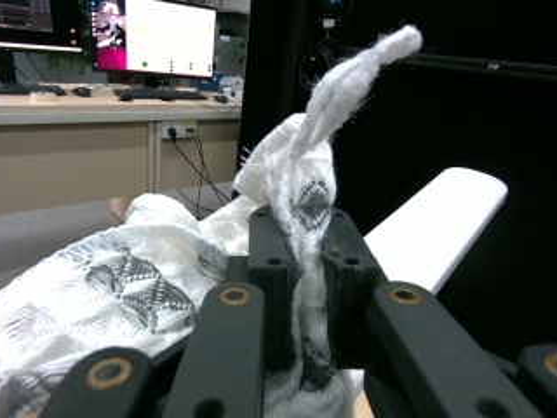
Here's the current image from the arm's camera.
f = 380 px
<question>Camera distance of the spot at pixel (496, 269)?
1) 114 centimetres
2) 238 centimetres</question>
<answer>1</answer>
<question>Report the depth value at the spot at pixel (96, 124).
1) 150 centimetres
2) 310 centimetres</question>
<answer>1</answer>
<question>Estimate depth: the long desk at (28, 157).
1) 139 centimetres
2) 66 centimetres
3) 292 centimetres</question>
<answer>1</answer>
<question>the camera and the spot at pixel (194, 176) more than 500 centimetres apart?
1) Yes
2) No</question>
<answer>2</answer>
<question>which of the spot at pixel (47, 157) and the spot at pixel (134, 61) does the camera see from farther away
1) the spot at pixel (134, 61)
2) the spot at pixel (47, 157)</question>
<answer>1</answer>
<question>Quick one: depth of the spot at pixel (120, 35)?
1) 447 centimetres
2) 710 centimetres
3) 281 centimetres
4) 177 centimetres</question>
<answer>4</answer>
<question>How far is the long desk at (28, 157) away from the spot at pixel (194, 176)?
1) 320 centimetres
2) 118 centimetres
3) 195 centimetres
4) 72 centimetres</question>
<answer>4</answer>
